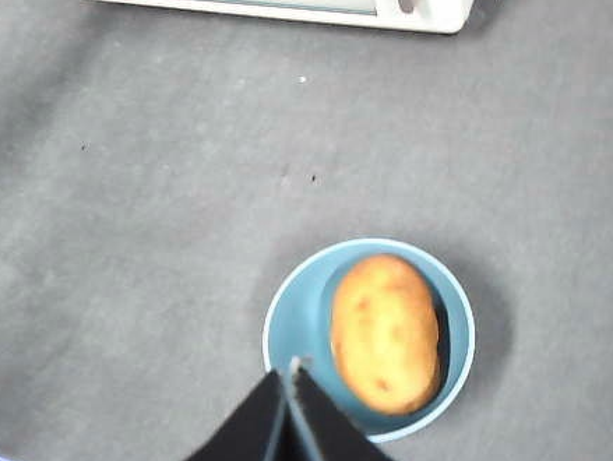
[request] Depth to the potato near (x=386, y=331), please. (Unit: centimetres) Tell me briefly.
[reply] Relative to the camera, the potato near (x=386, y=331) sits at a depth of 34.9 centimetres.
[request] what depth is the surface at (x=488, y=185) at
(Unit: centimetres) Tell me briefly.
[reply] The range from the camera to the surface at (x=488, y=185) is 44.0 centimetres.
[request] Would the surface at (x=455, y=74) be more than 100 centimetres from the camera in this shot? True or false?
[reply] false
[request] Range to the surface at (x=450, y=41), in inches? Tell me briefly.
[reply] The surface at (x=450, y=41) lies at roughly 19.8 inches from the camera.
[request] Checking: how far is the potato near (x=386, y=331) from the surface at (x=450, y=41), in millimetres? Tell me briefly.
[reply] The real-world distance between the potato near (x=386, y=331) and the surface at (x=450, y=41) is approximately 264 millimetres.
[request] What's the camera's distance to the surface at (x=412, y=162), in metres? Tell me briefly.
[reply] The distance between the lens and the surface at (x=412, y=162) is 0.462 metres.
